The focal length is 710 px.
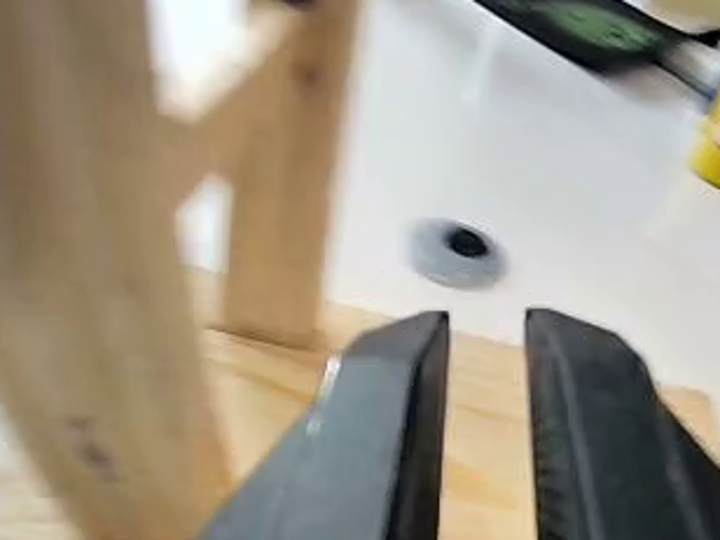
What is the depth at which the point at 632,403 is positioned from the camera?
70mm

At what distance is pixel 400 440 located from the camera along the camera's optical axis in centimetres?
6.9

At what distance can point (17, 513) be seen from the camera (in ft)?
0.627

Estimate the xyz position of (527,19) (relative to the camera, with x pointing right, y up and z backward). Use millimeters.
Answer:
(173, 258, -729)

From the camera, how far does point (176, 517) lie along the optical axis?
0.174 meters

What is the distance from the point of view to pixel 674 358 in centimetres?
33.7

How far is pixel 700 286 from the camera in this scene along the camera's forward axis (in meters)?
0.396

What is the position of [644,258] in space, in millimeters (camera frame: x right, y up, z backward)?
(170, 8, -408)

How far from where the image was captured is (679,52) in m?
0.691

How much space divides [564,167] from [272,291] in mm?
300

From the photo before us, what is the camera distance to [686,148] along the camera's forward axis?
558 mm

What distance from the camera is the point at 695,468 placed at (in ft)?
0.207

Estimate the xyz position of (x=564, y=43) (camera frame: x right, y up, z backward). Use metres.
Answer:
(0.203, 0.225, -0.695)
